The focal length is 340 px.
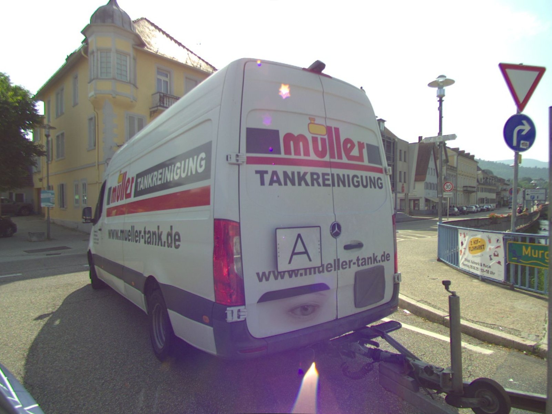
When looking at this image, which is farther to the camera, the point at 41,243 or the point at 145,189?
the point at 41,243

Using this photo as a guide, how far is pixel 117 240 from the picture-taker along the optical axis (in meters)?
4.75

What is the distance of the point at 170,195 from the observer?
10.1 ft

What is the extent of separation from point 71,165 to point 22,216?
646 inches

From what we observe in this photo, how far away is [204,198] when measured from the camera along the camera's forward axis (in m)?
2.38

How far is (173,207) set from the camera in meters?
3.04

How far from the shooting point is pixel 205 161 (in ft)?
8.44

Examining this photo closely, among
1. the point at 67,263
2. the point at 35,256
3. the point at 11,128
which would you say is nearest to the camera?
the point at 67,263

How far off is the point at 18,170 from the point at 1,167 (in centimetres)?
84

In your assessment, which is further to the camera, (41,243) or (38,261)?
(41,243)

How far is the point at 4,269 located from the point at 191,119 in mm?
9660

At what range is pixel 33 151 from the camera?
20.9 meters

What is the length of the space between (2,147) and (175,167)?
22.1 m

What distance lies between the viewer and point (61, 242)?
1648 cm

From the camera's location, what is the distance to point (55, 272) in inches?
342

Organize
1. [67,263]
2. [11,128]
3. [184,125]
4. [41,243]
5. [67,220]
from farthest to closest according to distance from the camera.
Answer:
1. [67,220]
2. [11,128]
3. [41,243]
4. [67,263]
5. [184,125]

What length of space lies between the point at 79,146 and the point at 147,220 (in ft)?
70.8

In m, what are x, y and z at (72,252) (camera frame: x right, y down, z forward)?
(-8.35, 1.79, 14.08)

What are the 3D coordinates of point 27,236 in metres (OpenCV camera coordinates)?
(-13.72, 1.57, 18.97)

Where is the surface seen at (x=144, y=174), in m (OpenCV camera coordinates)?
(-1.47, -0.35, 3.81)

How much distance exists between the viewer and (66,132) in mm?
23760

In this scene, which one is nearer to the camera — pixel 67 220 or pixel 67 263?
pixel 67 263

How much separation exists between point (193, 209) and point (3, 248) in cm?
1672
